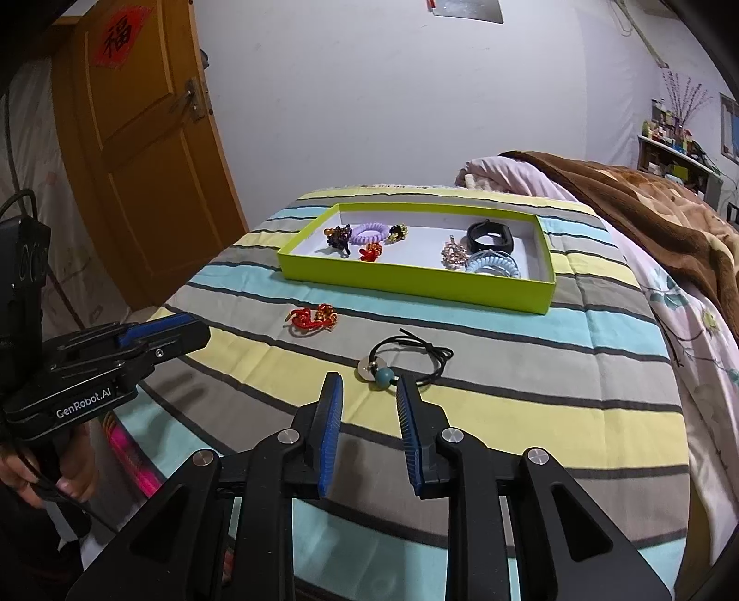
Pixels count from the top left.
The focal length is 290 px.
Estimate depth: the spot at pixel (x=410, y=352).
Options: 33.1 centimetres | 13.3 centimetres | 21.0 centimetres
21.0 centimetres

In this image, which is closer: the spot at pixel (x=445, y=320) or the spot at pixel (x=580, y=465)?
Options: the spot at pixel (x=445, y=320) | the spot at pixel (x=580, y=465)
the spot at pixel (x=580, y=465)

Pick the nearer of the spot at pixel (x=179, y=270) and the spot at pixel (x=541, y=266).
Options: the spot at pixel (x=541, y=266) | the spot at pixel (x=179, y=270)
the spot at pixel (x=541, y=266)

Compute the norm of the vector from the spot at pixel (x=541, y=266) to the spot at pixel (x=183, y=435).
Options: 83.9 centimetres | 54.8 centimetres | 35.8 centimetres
35.8 centimetres

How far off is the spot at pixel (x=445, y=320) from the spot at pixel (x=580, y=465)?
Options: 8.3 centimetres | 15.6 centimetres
15.6 centimetres

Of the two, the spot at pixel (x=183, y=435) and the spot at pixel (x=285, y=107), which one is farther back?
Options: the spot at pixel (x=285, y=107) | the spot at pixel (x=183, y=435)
the spot at pixel (x=285, y=107)

